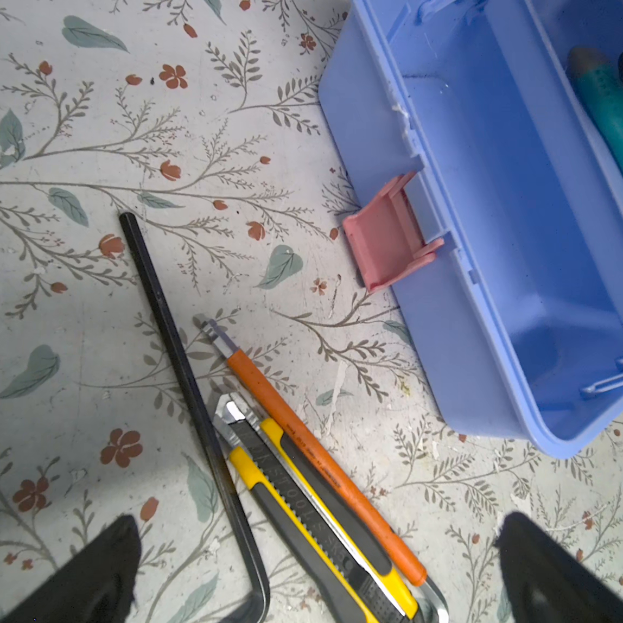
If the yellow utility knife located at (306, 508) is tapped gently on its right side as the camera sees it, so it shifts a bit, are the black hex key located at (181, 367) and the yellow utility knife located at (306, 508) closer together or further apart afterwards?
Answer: closer together
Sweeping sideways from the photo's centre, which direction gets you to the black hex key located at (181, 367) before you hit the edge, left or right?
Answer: left
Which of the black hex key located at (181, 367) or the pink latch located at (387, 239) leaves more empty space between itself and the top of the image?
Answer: the black hex key
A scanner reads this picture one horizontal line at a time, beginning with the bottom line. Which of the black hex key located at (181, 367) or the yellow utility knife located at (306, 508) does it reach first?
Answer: the yellow utility knife
